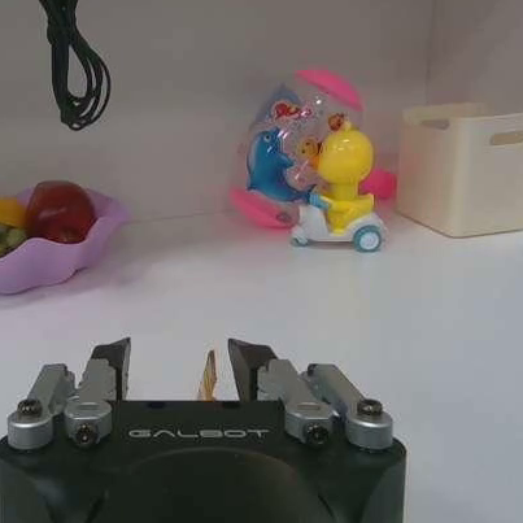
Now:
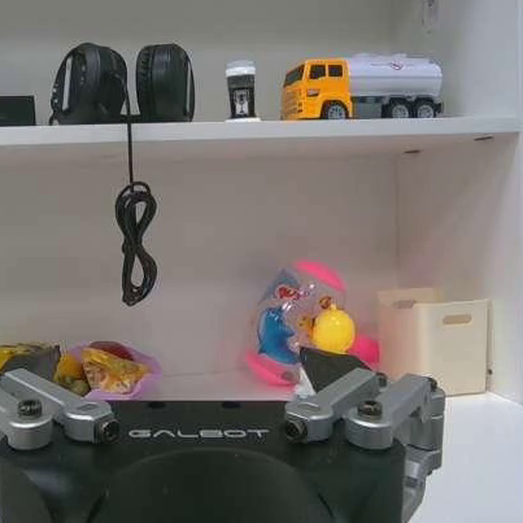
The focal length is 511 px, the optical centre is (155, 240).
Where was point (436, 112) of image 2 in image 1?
out of view
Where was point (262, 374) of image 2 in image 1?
[253, 215]
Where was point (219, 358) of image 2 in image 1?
[201, 199]
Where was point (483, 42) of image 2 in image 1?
out of view
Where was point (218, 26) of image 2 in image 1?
out of view
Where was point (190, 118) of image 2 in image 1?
out of view
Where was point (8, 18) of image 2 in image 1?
out of view
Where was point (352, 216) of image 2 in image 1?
[374, 11]
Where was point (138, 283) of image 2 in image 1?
[95, 107]
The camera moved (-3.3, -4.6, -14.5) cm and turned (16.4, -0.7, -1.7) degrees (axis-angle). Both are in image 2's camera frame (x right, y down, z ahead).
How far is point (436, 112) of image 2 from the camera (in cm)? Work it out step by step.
Match in image 1: out of view, so can't triangulate
Depth by eye ≈ 62.3 cm
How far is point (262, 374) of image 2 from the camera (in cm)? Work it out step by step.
Match in image 1: (253, 215)
Lens distortion: small
Corrected for the turn = (253, 215) rotated by (-16.4, 0.7, 1.7) degrees = (261, 367)
Shift in y = 367 - 374 = -7 px, too small to triangulate
Depth by eye ≈ 69.7 cm
